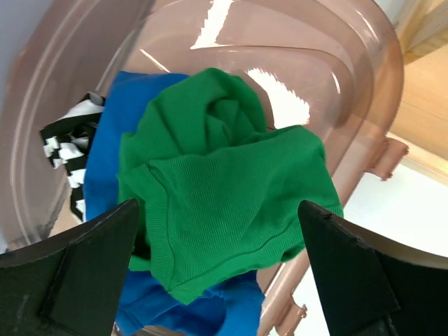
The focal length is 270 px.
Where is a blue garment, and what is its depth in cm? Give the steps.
Pixel: (133, 90)
Endpoints: (84, 197), (152, 74)
Size in pixels = √((152 − 84)² + (197 − 74)²) = 141 px
Actual size ≈ 16.5 cm
Depth = focal length × actual size / size in pixels = 270 × 16.5 / 141 = 31.6 cm
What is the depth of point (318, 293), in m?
0.120
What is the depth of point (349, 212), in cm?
36.1
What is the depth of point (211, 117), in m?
0.228
